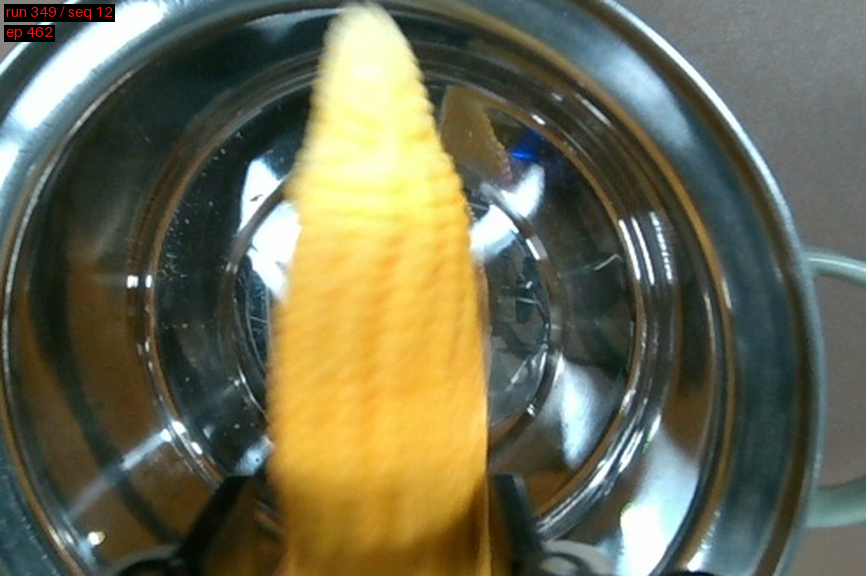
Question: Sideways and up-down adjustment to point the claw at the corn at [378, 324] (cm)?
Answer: Right by 0.1 centimetres, up by 4.3 centimetres

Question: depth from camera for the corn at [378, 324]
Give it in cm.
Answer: 16.3 centimetres

